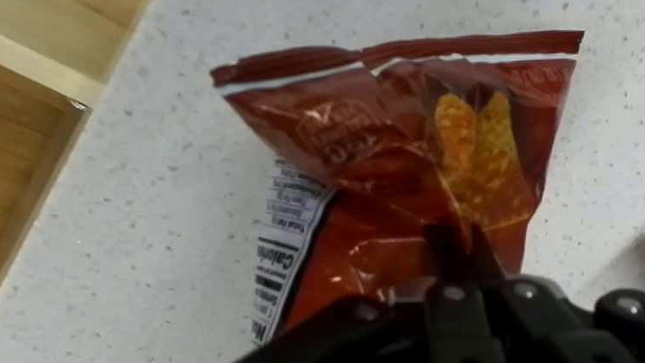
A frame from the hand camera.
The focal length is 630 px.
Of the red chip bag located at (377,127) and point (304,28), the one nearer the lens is the red chip bag located at (377,127).
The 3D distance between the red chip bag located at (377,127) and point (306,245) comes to 38 millimetres.
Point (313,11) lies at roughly 214 millimetres from the camera.
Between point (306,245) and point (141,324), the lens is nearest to point (306,245).
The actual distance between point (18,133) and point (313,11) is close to 1019 millimetres.
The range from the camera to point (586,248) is 293 millimetres.
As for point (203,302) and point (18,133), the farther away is point (18,133).
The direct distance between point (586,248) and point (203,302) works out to 177 millimetres.
